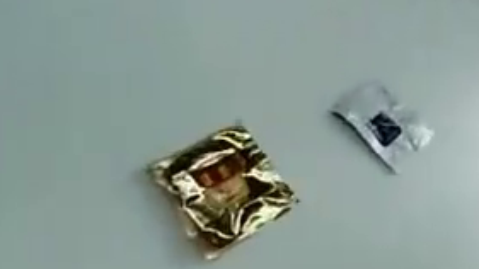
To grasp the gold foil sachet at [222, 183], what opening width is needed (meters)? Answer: 0.059 m
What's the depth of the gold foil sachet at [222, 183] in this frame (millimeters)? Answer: 197 mm
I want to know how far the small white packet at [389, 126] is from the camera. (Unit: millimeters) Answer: 247 mm
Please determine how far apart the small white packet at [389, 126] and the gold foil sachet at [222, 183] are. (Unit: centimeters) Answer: 12.7 cm
